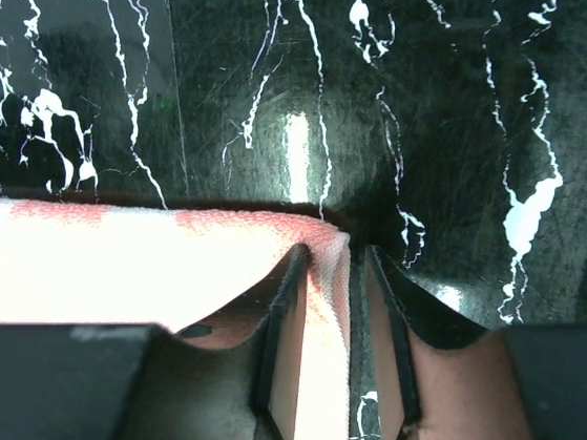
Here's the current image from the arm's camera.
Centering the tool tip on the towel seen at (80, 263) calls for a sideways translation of 109 mm to the left.
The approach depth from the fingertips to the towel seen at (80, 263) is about 11 mm.
